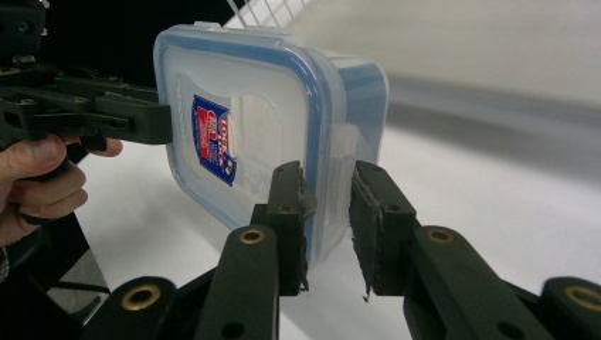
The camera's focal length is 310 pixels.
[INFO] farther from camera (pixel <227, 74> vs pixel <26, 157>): Pixel <26, 157>.
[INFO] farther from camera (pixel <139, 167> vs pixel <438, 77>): Pixel <139, 167>.
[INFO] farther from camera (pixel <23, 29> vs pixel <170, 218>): Pixel <170, 218>.
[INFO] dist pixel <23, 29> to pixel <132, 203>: 7 inches.
